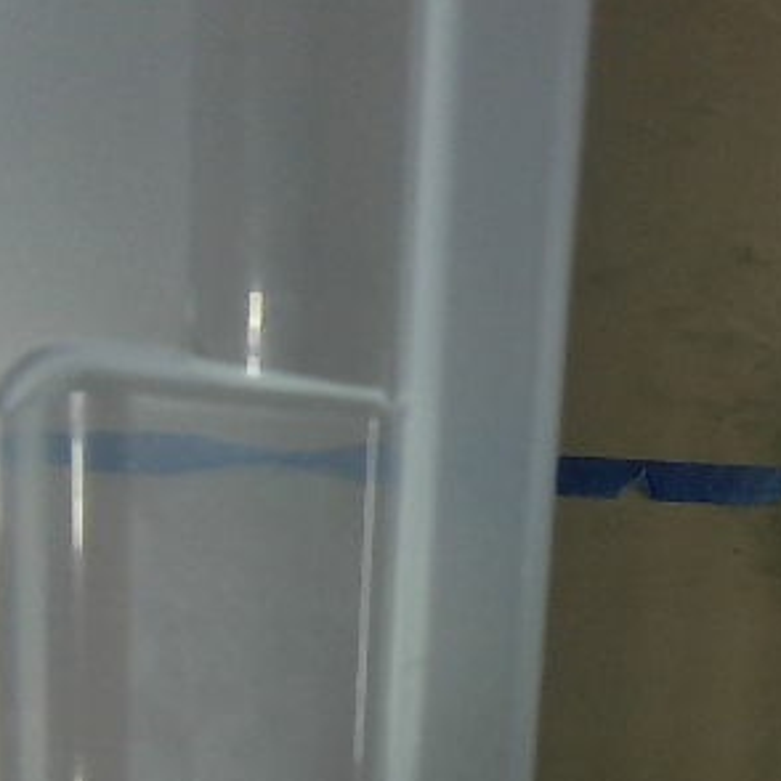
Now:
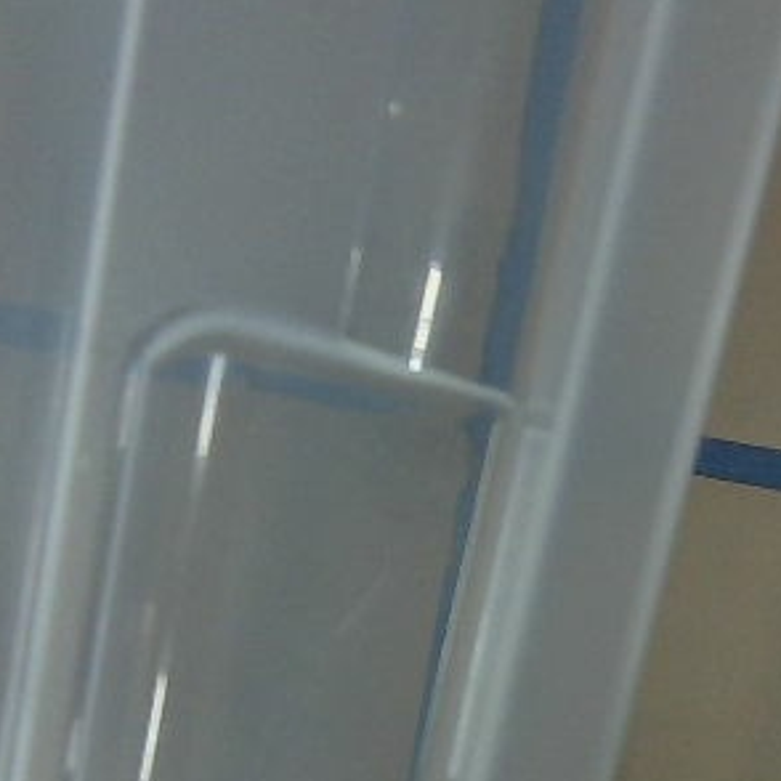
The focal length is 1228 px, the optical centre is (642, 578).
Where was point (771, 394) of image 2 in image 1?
out of view
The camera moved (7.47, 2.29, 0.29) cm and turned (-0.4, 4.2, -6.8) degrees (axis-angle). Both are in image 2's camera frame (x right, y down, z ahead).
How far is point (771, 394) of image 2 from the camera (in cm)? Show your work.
In image 1: out of view, so can't triangulate
Estimated depth ≈ 31.1 cm
